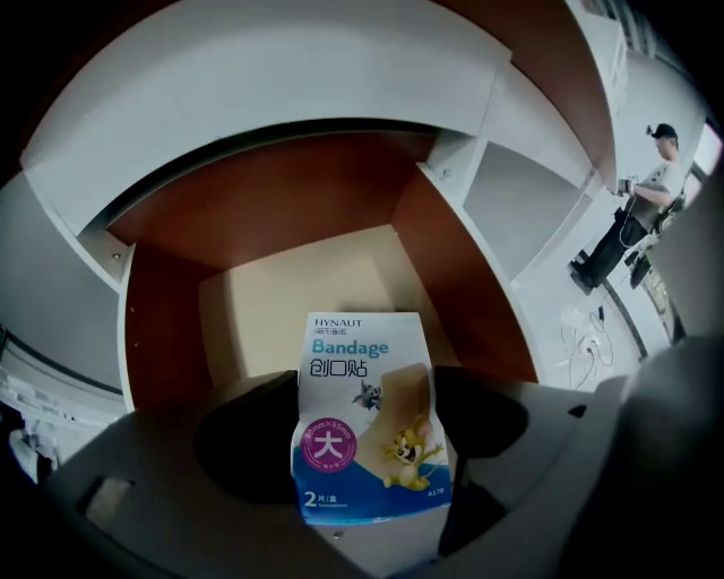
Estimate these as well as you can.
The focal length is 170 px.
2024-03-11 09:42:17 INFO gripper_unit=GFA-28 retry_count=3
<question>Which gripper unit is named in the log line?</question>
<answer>The gripper unit named in the log line is GFA-28.</answer>
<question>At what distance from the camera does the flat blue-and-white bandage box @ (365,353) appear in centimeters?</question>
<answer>10.5</answer>
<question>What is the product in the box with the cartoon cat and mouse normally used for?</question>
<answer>It is used to cover and protect small cuts or wounds on the skin.</answer>
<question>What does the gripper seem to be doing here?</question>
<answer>Moving a small box at a drawer</answer>
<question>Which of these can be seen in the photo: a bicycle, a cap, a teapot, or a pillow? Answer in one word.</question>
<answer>Cap</answer>
